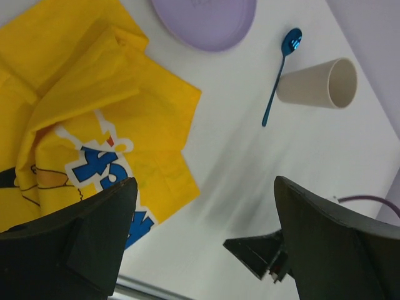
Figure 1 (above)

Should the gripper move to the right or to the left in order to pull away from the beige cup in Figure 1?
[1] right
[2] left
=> 2
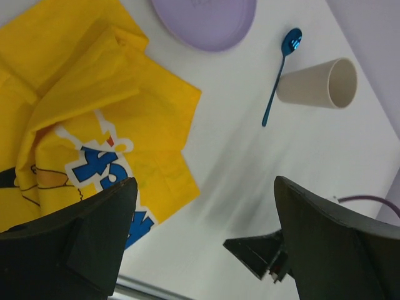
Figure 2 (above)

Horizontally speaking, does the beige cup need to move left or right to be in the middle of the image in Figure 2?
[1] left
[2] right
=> 1
